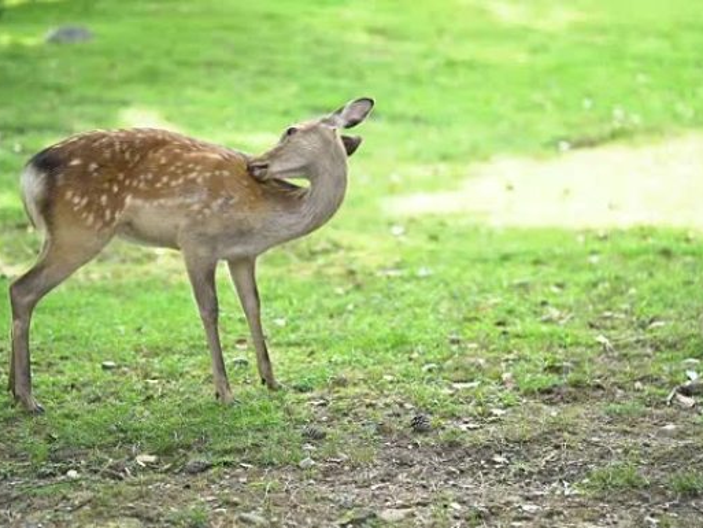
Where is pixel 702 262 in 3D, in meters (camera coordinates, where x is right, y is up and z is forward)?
(2.46, 0.01, 20.97)

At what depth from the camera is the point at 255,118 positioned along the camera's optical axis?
29922mm

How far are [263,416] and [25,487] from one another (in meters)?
2.05

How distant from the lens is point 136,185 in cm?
1520

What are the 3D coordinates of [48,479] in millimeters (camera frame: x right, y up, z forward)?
(-1346, -956, 13313)

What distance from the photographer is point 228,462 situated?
44.8 feet

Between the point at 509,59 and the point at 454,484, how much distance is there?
22.6m

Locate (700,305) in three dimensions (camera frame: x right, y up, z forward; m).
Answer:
(2.20, -0.26, 18.89)

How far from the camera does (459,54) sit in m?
36.0

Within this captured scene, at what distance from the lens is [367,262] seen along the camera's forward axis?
2180 cm

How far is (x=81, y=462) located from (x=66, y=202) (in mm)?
1806

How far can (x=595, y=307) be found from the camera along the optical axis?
62.8 ft

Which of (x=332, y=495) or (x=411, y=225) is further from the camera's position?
(x=411, y=225)

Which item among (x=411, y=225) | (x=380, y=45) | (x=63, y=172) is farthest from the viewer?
(x=380, y=45)

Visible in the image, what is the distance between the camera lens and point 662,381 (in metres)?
16.0

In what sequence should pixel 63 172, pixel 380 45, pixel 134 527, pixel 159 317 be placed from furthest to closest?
pixel 380 45, pixel 159 317, pixel 63 172, pixel 134 527

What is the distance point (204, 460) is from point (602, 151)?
15.1 meters

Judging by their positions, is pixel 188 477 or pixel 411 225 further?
pixel 411 225

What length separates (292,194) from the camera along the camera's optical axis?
15305mm

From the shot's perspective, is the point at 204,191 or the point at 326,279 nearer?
the point at 204,191

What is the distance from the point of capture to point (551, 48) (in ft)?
120

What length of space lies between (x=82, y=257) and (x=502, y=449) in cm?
249

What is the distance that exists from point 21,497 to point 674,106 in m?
19.2
